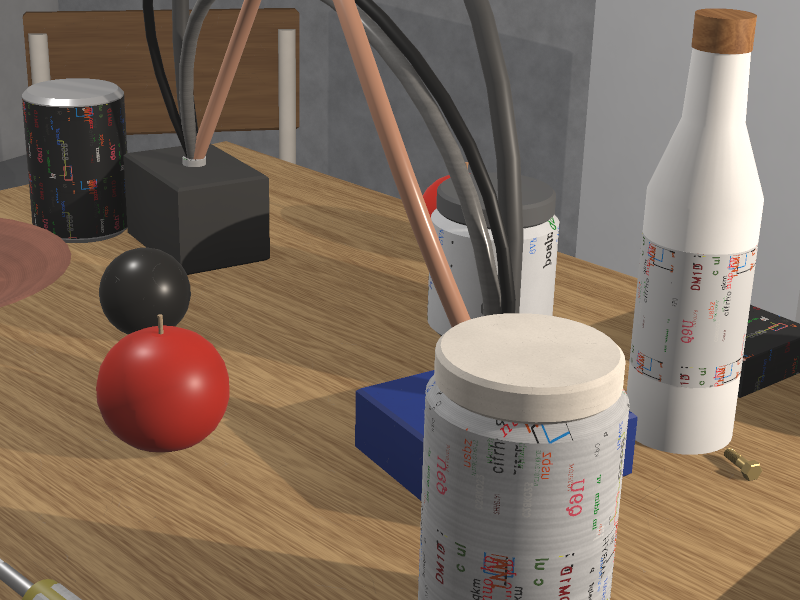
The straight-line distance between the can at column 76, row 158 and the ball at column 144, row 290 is 20.5 centimeters.
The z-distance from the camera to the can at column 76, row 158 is 97.4 centimeters.
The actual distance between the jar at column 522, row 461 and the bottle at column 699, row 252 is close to 23.6 centimeters.
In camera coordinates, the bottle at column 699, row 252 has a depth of 67.8 centimeters.
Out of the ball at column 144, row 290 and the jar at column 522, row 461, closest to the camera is the jar.
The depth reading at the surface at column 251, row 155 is 123.0 centimeters.
